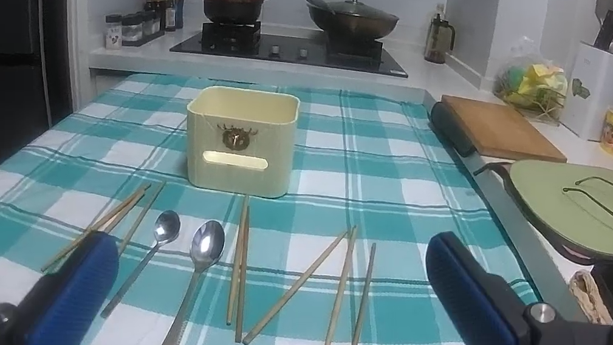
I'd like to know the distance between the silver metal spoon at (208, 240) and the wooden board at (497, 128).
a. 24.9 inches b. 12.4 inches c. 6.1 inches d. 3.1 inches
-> a.
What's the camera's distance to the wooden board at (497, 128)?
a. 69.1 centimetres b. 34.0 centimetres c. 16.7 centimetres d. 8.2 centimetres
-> a.
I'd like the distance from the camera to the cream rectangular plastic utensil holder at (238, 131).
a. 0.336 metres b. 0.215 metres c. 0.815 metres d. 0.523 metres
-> d.
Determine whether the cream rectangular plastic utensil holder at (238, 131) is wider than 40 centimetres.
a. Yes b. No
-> b.
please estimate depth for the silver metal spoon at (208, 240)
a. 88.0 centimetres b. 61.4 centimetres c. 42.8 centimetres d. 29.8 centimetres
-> c.
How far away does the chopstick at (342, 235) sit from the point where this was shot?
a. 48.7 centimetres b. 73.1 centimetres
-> a.
